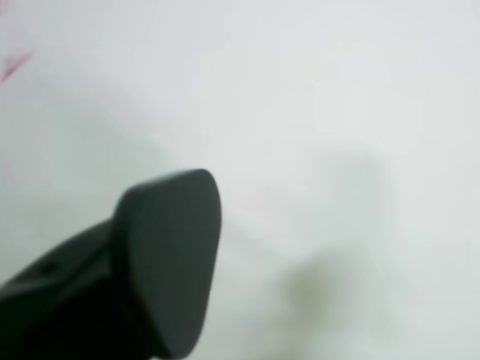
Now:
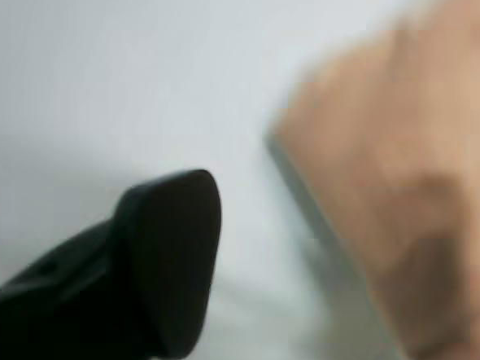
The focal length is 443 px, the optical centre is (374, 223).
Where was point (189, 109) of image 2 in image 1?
out of view
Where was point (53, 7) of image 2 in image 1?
out of view
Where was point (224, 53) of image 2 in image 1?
out of view
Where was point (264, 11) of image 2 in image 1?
out of view
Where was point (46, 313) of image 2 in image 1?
on the gripper
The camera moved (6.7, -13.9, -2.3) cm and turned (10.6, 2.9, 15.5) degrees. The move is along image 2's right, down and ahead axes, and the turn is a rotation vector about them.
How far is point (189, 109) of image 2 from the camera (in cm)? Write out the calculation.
In image 1: out of view, so can't triangulate
Estimated depth: about 21.1 cm
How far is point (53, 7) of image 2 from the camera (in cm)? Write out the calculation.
In image 1: out of view, so can't triangulate
Estimated depth: about 22.7 cm
